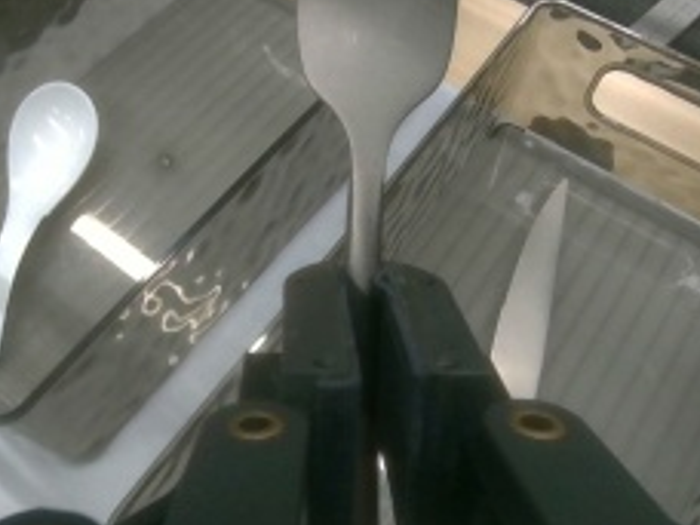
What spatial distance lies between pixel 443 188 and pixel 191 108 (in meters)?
0.133

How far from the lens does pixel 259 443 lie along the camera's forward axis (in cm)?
6.7

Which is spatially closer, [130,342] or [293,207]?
[130,342]

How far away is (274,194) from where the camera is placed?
0.847 feet

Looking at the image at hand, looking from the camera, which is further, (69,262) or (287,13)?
(287,13)

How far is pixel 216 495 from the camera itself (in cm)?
5.9

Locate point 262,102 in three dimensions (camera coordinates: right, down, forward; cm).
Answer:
(-4.5, -8.1, 33.9)

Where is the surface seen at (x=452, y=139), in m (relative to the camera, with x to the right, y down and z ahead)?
(0.041, -0.050, 0.275)

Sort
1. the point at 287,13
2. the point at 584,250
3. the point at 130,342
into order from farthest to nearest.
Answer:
1. the point at 287,13
2. the point at 584,250
3. the point at 130,342

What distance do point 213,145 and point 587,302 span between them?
188mm

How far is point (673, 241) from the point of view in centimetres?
31.5

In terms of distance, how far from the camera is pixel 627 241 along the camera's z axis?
0.313 m

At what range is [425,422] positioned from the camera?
0.250 feet

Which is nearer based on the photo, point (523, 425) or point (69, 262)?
point (523, 425)

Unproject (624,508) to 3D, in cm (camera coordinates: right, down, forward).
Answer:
(2.4, 2.1, 5.9)

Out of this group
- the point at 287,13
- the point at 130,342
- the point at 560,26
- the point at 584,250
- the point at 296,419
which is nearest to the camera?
the point at 296,419

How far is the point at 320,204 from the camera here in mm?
307

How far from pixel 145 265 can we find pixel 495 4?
0.791 feet

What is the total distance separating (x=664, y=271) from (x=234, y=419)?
0.921ft

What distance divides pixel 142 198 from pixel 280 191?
0.086 meters

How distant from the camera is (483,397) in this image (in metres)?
0.077

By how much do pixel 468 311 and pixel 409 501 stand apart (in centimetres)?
21.9

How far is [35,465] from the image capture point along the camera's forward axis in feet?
0.833
